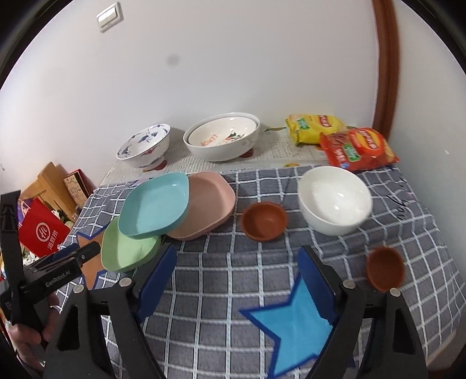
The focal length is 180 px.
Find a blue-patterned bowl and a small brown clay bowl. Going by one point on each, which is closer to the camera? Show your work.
Blue-patterned bowl: pixel (148, 158), depth ≈ 42.2 cm
Small brown clay bowl: pixel (264, 220), depth ≈ 28.9 cm
Comparison: 28.9 < 42.2
Closer to the camera: small brown clay bowl
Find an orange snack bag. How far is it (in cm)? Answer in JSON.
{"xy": [353, 149], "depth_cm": 31.1}
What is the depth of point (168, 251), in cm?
9.6
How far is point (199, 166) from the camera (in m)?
0.437
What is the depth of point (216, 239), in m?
0.290
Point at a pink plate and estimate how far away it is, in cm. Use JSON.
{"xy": [211, 204], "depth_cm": 33.5}
